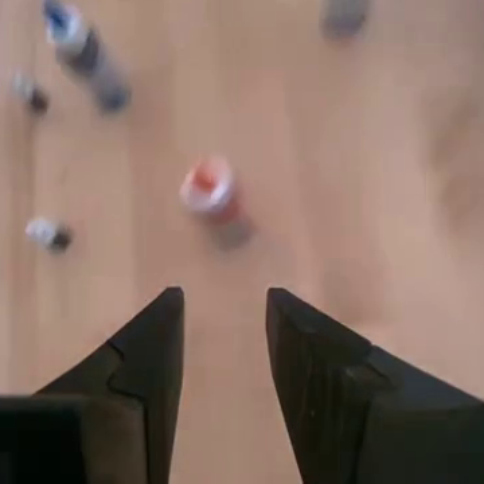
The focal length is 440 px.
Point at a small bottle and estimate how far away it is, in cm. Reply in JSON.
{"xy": [74, 39], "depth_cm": 31.6}
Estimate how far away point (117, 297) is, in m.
0.361
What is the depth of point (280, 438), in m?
0.305
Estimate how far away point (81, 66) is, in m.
0.337
